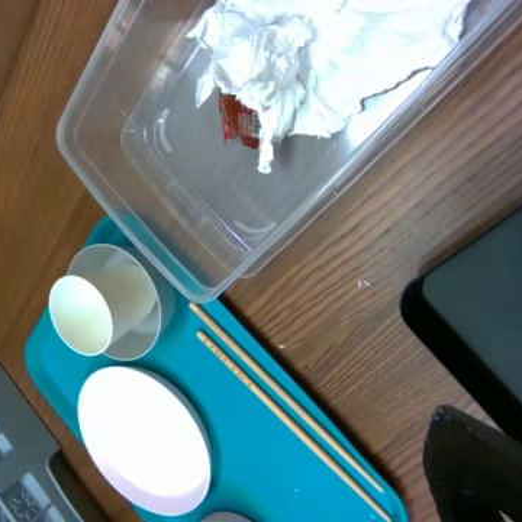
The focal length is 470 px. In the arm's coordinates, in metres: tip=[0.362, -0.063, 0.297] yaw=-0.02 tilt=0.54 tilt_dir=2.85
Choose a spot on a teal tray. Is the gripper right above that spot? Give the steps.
Teal tray: pixel (274, 483)
Spot straight below the gripper: (404, 205)
Offset right in the image ≈ -0.086 m
Offset up in the image ≈ -0.292 m
Image right, in the arm's axes = (cos(yaw), sin(yaw)) = (cos(-0.02), sin(-0.02)) = (1.000, -0.020)
Image up, in the arm's axes = (-sin(yaw), cos(yaw)) = (0.020, 1.000)
Move = offset right · image right + offset up · image up = -0.086 · (1.000, -0.020) + (-0.292) · (0.020, 1.000) = (-0.092, -0.290) m
Target = tip + move = (0.362, -0.063) + (-0.092, -0.290) = (0.270, -0.353) m
Distance to move = √((-0.092)² + (-0.290)²) = 0.304 m
Lined up (within 0.02 m)? 0.304 ≥ 0.02, so no
